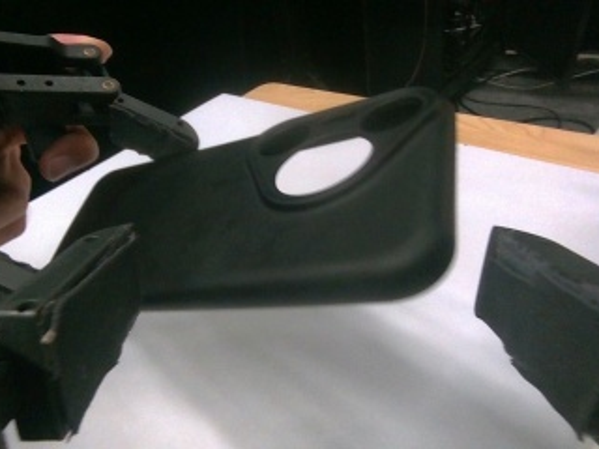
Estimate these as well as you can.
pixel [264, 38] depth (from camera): 149 cm
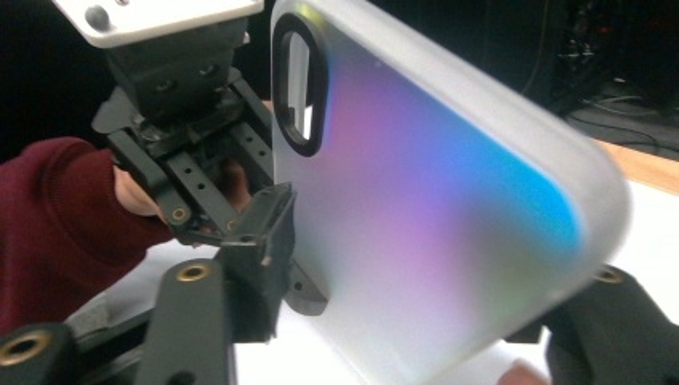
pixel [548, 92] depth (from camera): 149 cm
